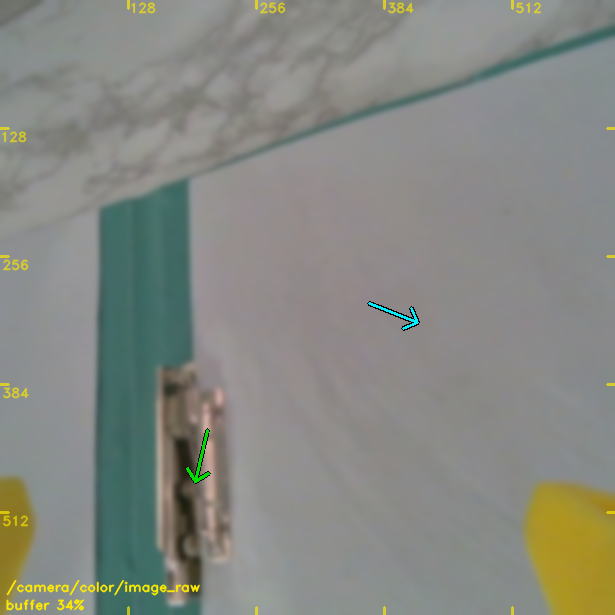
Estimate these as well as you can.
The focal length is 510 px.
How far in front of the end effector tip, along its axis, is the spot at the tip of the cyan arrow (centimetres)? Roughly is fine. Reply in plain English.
12 cm ahead.
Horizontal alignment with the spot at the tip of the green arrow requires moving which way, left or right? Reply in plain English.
The answer is left.
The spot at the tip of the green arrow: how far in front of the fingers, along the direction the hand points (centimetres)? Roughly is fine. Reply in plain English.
10 cm along the approach axis.
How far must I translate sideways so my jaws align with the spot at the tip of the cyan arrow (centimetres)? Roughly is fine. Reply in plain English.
Roughly 6 cm to the right for the spot at the tip of the cyan arrow.
